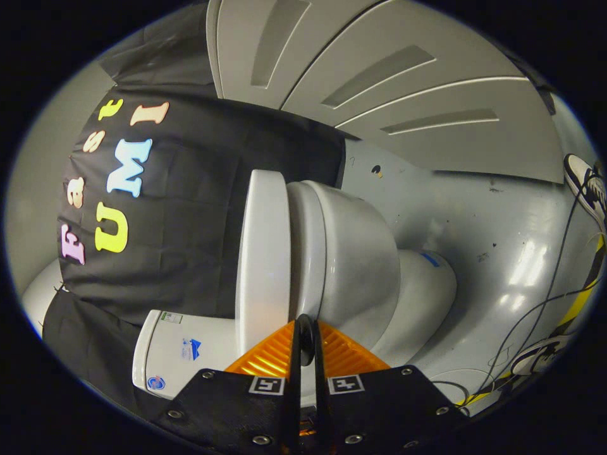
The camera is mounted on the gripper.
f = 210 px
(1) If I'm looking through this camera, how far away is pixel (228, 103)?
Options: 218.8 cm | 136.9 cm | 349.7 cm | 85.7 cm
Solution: 85.7 cm
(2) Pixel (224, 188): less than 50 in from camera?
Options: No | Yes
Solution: Yes
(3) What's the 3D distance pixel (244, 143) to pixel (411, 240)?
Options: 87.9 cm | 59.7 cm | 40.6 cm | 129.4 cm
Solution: 87.9 cm
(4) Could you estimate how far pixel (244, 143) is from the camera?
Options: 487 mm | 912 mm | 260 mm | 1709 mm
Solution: 912 mm
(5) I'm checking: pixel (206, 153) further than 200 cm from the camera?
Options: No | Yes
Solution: No
